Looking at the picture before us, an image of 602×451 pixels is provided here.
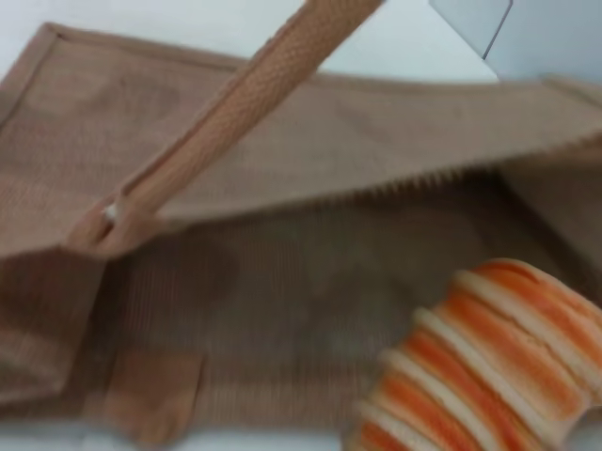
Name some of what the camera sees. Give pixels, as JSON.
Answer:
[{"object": "handle", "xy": [245, 103]}, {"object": "bread", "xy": [490, 363]}]

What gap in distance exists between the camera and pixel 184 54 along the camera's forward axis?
0.35 metres
